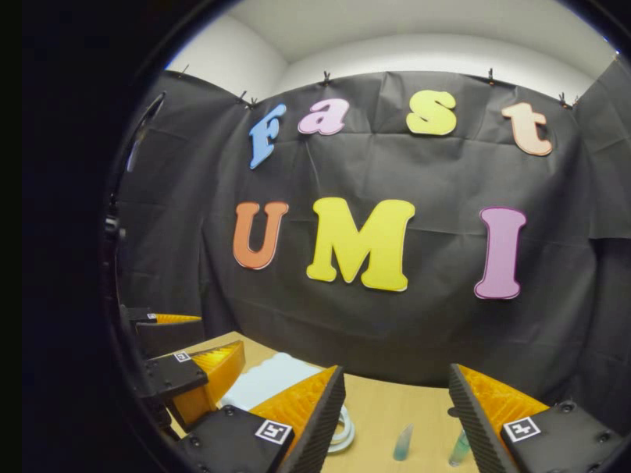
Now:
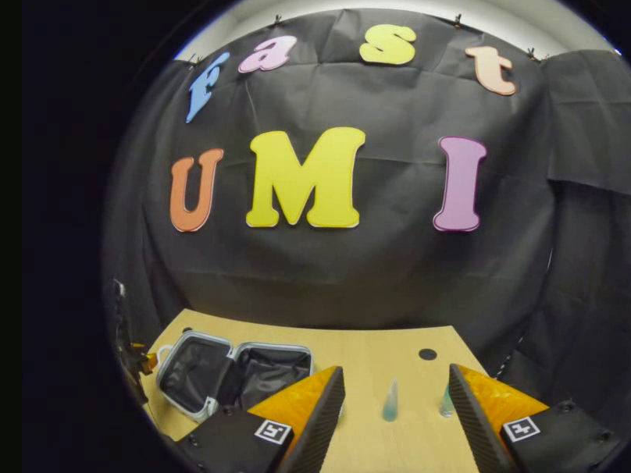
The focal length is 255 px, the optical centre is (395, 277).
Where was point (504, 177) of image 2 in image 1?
[547, 243]
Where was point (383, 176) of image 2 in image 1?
[431, 247]
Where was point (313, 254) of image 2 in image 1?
[365, 311]
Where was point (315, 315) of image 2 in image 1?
[359, 366]
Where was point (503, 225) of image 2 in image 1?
[545, 291]
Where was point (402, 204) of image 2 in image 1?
[447, 273]
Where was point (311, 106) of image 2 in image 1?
[367, 176]
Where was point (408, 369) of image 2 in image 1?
[434, 422]
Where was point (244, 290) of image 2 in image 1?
[297, 334]
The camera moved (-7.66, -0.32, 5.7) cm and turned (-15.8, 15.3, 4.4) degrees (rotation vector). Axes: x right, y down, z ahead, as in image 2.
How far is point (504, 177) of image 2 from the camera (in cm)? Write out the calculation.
In image 1: (547, 243)
Lens distortion: too large to triangulate
Depth ≈ 73.6 cm
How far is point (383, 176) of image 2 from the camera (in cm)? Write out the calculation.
In image 1: (431, 247)
Lens distortion: too large to triangulate
Depth ≈ 66.3 cm
